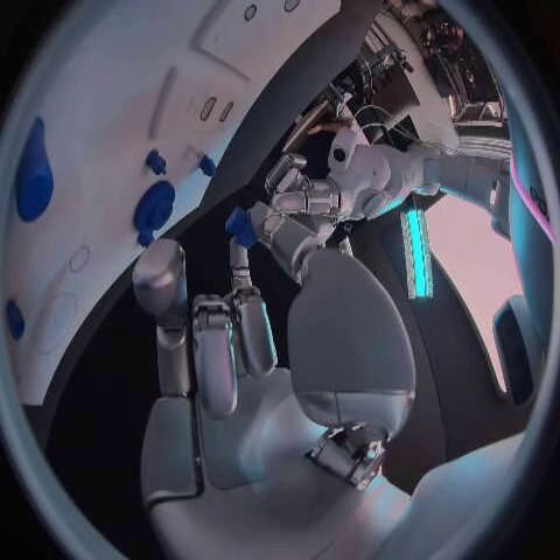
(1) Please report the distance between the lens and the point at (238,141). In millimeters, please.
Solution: 255 mm.
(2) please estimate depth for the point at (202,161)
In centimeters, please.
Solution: 19.4 cm.
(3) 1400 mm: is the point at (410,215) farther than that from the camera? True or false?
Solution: False.
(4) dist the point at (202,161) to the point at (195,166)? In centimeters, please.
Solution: 1.2 cm.
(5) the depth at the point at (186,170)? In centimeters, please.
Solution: 17.5 cm.
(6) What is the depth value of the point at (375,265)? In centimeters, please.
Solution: 218.0 cm.
